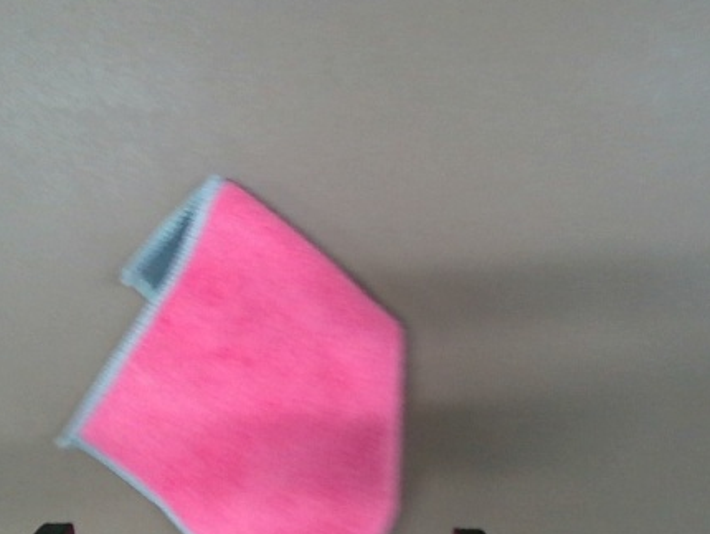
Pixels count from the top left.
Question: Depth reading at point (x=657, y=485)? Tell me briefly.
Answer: About 33.5 cm.

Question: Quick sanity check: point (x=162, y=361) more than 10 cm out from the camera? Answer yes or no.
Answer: Yes

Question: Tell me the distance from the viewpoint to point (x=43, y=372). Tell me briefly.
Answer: Roughly 30.9 cm.

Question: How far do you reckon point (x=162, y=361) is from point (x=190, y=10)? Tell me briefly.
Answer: 16.4 cm or so.

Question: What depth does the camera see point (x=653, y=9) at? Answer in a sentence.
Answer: Point (x=653, y=9) sits about 30.6 cm away.

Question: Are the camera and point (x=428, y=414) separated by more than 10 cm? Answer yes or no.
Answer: Yes

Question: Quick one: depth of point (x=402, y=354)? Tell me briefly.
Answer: About 31.9 cm from the camera.

